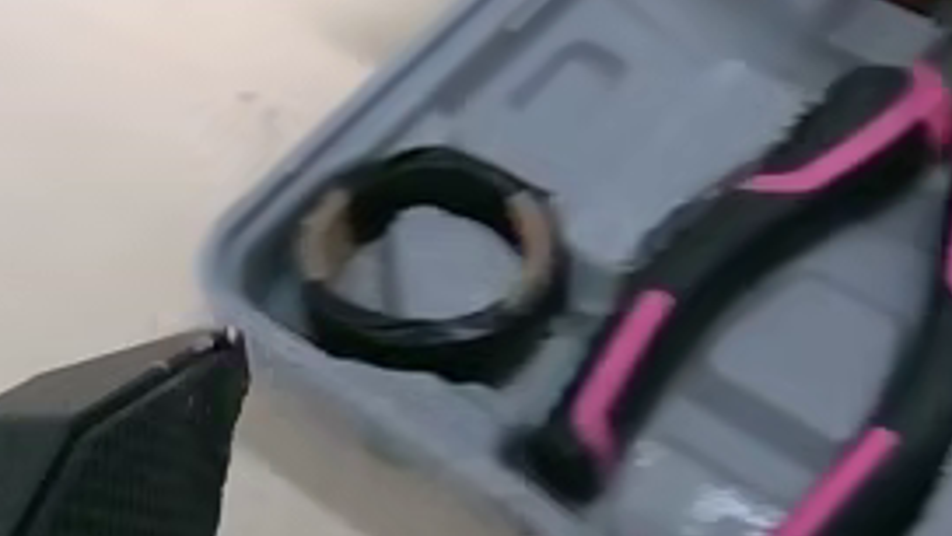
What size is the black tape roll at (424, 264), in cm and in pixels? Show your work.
Real span ~ 4.2 cm
Endpoints: (295, 264), (565, 264)
Span in the image = 565 - 295 = 270 px
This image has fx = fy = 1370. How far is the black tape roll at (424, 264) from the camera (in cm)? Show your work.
Distance = focal length * real span / span in the image = 1370 * 4.2 / 270 = 21.3 cm
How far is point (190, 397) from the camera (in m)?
0.090
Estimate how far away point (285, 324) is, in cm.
21.5
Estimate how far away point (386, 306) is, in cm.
21.6
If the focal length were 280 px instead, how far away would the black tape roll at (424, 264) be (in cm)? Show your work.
Distance = focal length * real span / span in the image = 280 * 4.2 / 270 = 4.4 cm
